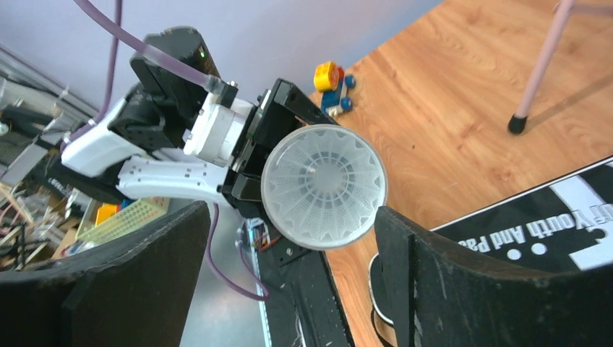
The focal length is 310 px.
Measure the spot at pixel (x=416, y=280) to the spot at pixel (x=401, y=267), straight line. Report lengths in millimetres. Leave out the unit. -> 14
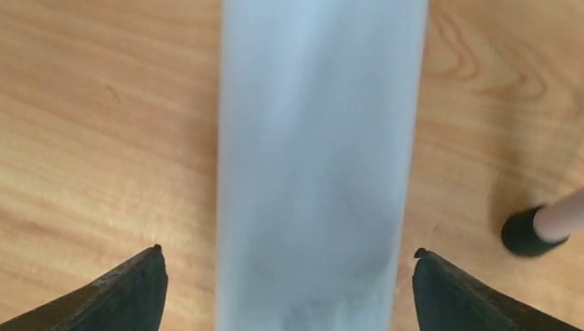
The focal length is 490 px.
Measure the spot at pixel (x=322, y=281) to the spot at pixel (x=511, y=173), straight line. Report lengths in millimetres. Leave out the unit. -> 109
